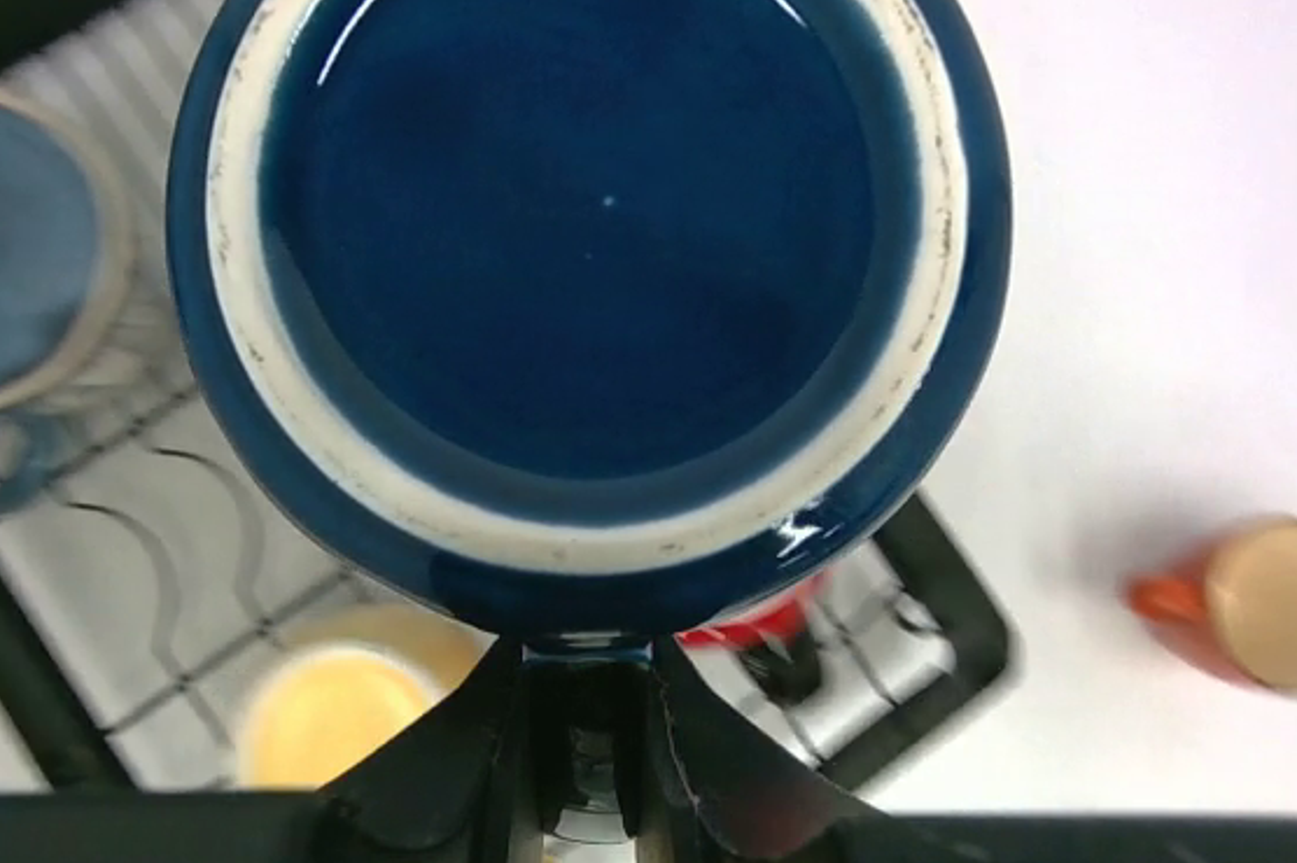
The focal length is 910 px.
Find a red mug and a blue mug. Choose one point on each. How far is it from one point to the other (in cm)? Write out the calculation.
Red mug: at (1232, 607), depth ≈ 32.6 cm
Blue mug: at (589, 274), depth ≈ 8.6 cm
Gap in the image plane ≈ 24.1 cm
Depth gap = 32.6 - 8.6 = 24.0 cm
Straight-line distance = sqrt(gap in the image plane^2 + depth gap^2) = sqrt(24.1^2 + 24.0^2) = 34.0 cm
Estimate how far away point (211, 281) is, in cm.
8.3
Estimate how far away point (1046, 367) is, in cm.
38.9
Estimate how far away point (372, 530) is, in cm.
8.4
